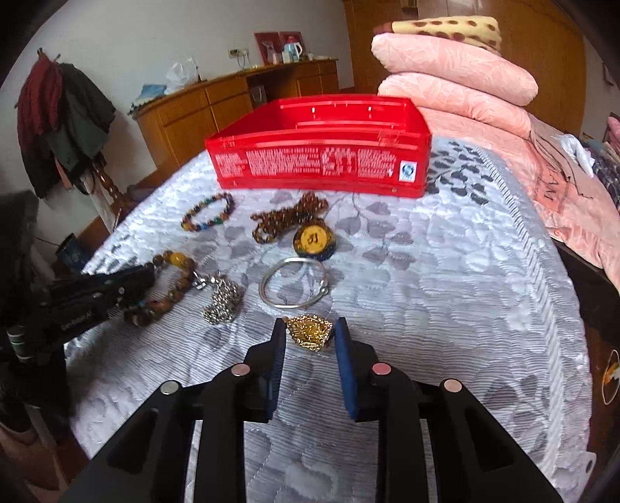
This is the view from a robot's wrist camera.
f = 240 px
From the viewpoint of this photo, the surface at (168, 198) is 12 inches away.
Of the pair the surface at (279, 139) and the surface at (124, 359), the one farther out is the surface at (279, 139).
Between the surface at (182, 178) and the surface at (417, 260), the one that comes first in depth is the surface at (417, 260).
The surface at (130, 205) lies at roughly 47 inches from the camera.
